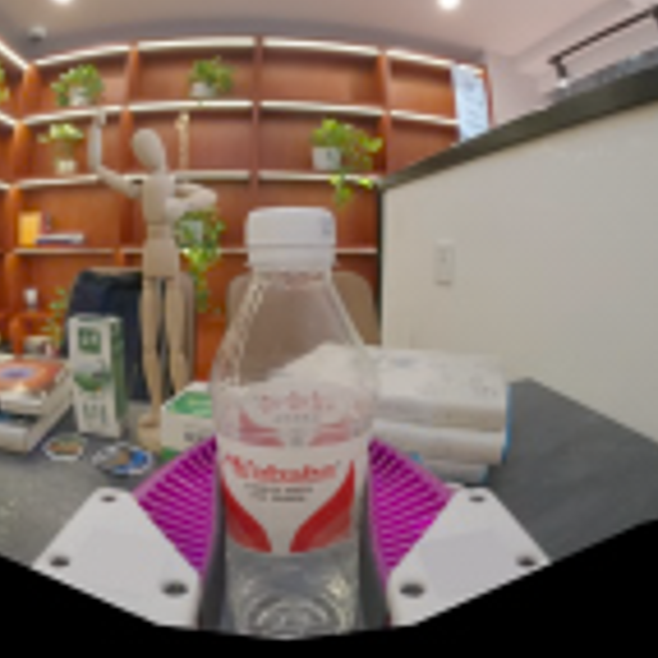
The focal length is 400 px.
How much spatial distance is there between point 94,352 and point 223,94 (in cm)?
215.1

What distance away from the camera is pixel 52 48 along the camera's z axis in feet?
5.35

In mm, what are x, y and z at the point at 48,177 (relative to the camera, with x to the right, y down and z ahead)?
(-1684, -872, 1863)

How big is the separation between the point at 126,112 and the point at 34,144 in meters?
0.79

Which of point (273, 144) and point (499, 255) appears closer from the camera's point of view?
point (499, 255)

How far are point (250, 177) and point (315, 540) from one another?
2218 millimetres

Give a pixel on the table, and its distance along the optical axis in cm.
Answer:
[591, 462], 33.7 cm

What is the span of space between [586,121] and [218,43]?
225.3 cm

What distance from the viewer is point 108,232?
214.7 centimetres

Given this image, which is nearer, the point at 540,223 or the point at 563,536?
the point at 563,536

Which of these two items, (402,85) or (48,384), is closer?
(48,384)

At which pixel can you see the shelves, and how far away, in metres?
(209, 154), 2.125 metres

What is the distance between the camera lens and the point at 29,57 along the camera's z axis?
1.59 meters

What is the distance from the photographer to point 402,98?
2275mm

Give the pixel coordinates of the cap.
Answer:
(292, 227)

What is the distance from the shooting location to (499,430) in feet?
1.09

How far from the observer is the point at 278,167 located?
2234 mm

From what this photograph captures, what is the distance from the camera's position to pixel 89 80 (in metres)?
1.71

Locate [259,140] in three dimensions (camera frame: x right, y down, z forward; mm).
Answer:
(-377, -1058, 2071)

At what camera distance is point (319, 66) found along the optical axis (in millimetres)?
2160

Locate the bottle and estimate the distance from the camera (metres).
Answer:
(292, 407), 0.102 metres
